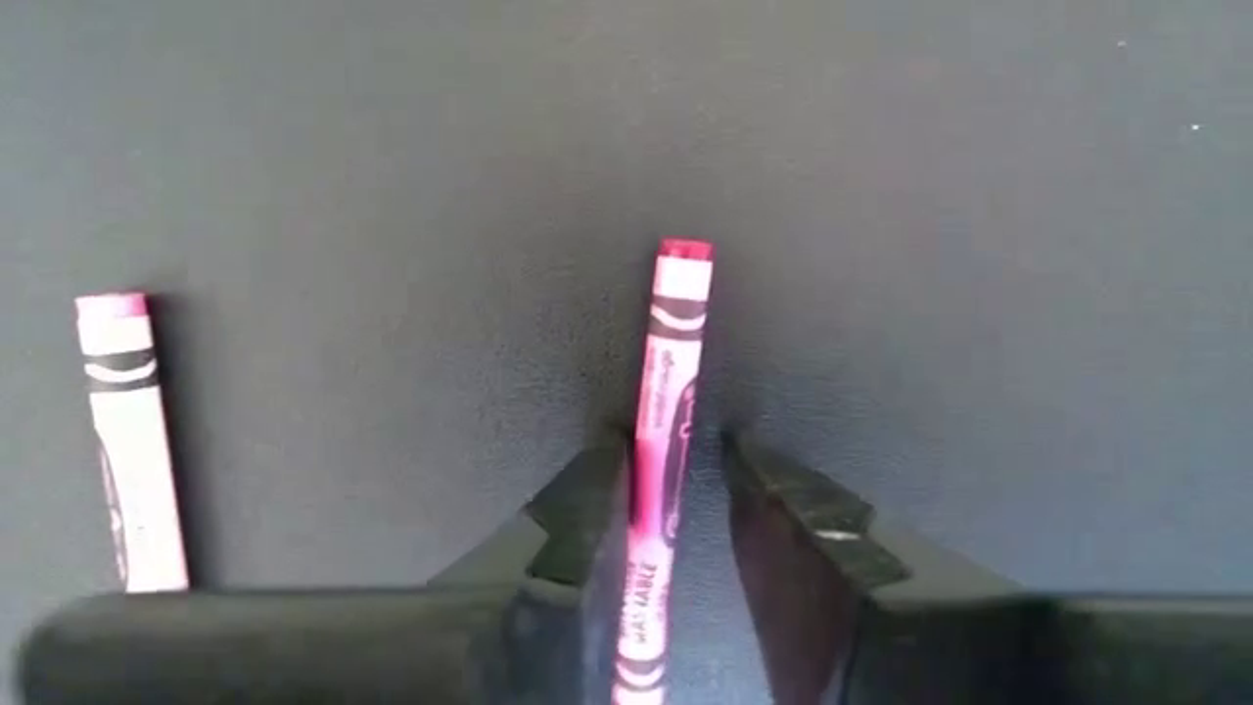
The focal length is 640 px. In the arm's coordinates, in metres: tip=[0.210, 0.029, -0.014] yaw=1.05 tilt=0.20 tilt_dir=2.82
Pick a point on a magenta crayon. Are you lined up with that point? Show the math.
Magenta crayon: pixel (666, 441)
Where the gripper would land: (687, 462)
Gap right in the picture ≈ -0.004 m
Gap up in the picture ≈ 0.008 m
Picture right, in the arm's axes = (cos(yaw), sin(yaw)) = (cos(1.05), sin(1.05)) = (0.498, 0.867)
Picture up, in the arm's axes = (-sin(yaw), cos(yaw)) = (-0.867, 0.498)
Move = gap right · picture right + gap up · picture up = -0.004 · (0.498, 0.867) + 0.008 · (-0.867, 0.498) = (-0.009, 0.001) m
Goal = tip + move = (0.210, 0.029) + (-0.009, 0.001) = (0.201, 0.030) m
Length of the move = √((-0.009)² + 0.001²) = 0.009 m
Lined up (within 0.02 m)? 0.009 < 0.02, so yes
